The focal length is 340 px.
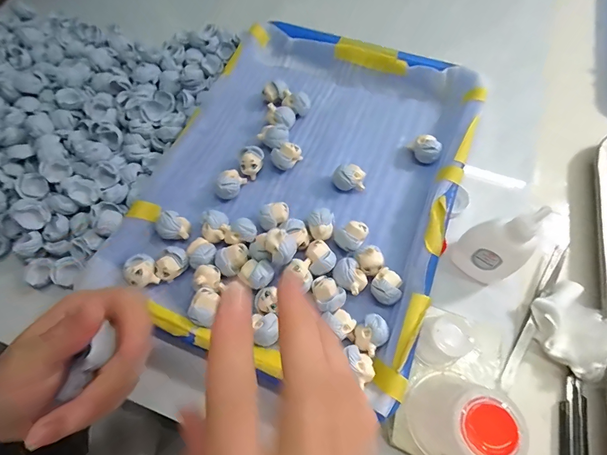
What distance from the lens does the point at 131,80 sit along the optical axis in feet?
1.145

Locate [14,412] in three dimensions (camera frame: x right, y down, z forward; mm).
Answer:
(-143, 91, 167)

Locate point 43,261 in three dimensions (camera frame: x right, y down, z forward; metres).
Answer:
(-0.221, 0.029, 0.287)

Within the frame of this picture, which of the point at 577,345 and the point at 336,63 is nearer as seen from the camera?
the point at 577,345

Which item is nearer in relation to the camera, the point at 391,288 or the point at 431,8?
the point at 391,288

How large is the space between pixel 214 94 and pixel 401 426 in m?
0.321

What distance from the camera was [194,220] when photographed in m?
0.306

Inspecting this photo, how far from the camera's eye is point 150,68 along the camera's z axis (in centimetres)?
34.8

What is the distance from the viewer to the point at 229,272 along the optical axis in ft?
0.890

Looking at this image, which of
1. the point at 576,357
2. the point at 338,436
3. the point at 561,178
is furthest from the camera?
the point at 561,178

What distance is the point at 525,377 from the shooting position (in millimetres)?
255

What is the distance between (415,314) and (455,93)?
229 millimetres

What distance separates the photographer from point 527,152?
13.16 inches

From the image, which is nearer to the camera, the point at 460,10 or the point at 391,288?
the point at 391,288

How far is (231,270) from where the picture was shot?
0.894ft

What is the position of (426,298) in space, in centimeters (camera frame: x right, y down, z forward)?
(9.0, 5.2, 24.6)

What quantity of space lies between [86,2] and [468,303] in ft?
1.677

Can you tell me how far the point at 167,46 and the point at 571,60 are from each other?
1.486 feet

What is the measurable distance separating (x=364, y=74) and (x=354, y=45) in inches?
1.22

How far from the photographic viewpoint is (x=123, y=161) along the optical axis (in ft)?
1.042

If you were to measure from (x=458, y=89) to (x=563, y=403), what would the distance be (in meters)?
0.281

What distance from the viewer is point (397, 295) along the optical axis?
259mm

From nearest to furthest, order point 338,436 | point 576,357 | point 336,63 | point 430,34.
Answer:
1. point 338,436
2. point 576,357
3. point 336,63
4. point 430,34
